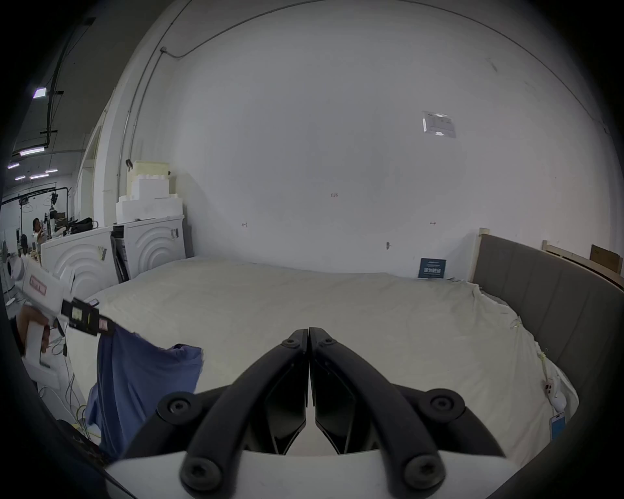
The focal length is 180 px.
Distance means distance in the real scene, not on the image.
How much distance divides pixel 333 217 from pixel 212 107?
1491 mm

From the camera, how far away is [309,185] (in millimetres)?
1105

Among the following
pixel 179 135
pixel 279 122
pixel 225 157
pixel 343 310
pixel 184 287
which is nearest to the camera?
pixel 343 310

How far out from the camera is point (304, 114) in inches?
39.64

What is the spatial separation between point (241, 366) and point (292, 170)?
1087mm

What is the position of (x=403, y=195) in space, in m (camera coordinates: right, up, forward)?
(0.531, 0.319, 0.970)

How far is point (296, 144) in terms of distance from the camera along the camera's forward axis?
106.8cm

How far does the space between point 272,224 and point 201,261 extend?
59.2 cm

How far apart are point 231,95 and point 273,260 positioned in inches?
56.86

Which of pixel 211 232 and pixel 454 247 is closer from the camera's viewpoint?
pixel 454 247

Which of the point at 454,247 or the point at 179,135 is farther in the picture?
the point at 179,135

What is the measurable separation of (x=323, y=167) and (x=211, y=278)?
36.29 inches

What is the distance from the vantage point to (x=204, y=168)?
129.7 centimetres

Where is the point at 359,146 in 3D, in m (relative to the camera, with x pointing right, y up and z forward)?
(0.281, 0.622, 0.973)

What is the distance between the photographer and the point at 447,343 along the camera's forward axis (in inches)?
16.41

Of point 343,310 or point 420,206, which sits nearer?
point 343,310

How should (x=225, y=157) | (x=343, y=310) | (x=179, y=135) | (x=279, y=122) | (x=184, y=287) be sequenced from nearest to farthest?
(x=343, y=310), (x=184, y=287), (x=279, y=122), (x=225, y=157), (x=179, y=135)

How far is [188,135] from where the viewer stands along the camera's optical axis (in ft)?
4.239

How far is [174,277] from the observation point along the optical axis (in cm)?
87.0

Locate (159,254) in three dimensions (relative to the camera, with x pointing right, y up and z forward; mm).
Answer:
(-1167, -31, 1095)

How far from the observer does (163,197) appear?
1123 millimetres

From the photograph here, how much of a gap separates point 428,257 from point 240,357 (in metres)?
1.104

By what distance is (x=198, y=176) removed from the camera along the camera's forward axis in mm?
1332
